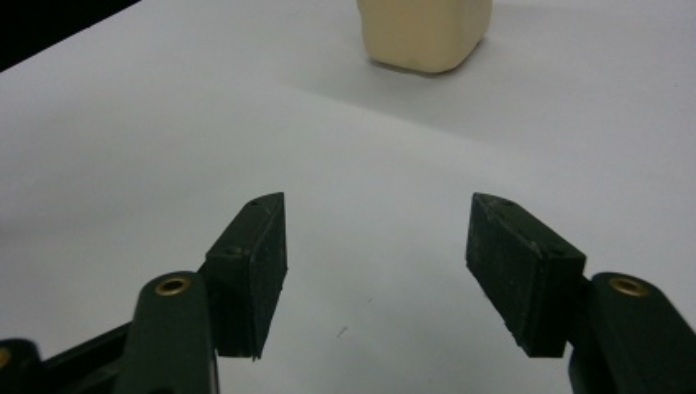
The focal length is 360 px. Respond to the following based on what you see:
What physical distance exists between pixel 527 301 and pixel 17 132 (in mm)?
426

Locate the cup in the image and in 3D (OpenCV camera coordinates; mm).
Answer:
(425,28), at (53, -112, 235)

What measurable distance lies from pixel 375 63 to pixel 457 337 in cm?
22.6

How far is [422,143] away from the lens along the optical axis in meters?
0.225

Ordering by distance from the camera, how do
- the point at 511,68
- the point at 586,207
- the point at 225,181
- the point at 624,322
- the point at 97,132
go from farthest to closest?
the point at 97,132 > the point at 511,68 > the point at 225,181 > the point at 586,207 > the point at 624,322

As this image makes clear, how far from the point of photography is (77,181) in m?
0.261

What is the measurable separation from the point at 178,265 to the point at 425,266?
5.27 inches

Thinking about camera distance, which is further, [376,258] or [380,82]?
[380,82]

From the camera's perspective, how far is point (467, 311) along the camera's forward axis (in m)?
0.154

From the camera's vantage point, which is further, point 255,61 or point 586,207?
point 255,61

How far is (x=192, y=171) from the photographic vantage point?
246mm

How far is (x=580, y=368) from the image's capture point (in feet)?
0.223

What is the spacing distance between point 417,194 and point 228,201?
11.5 centimetres

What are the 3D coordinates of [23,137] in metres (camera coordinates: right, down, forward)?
(-0.287, -0.054, 0.314)

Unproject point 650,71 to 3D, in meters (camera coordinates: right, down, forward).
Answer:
(0.198, -0.082, 0.230)

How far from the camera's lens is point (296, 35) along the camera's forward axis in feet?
1.162

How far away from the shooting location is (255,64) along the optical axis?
1.077ft

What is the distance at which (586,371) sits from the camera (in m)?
0.066
